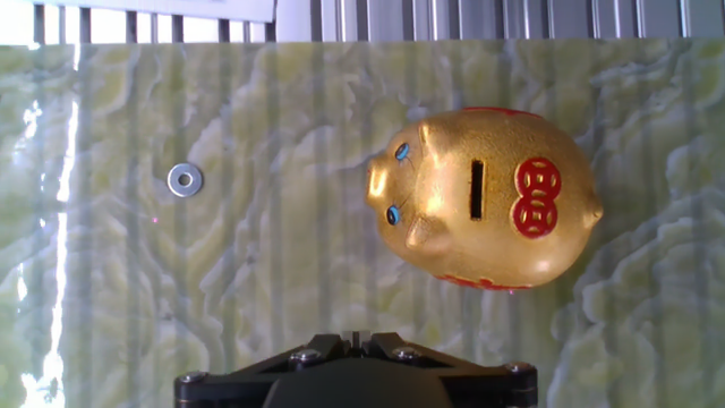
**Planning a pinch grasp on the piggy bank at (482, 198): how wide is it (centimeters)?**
Approx. 15.6cm.

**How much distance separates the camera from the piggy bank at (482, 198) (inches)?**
Approx. 12.4in.

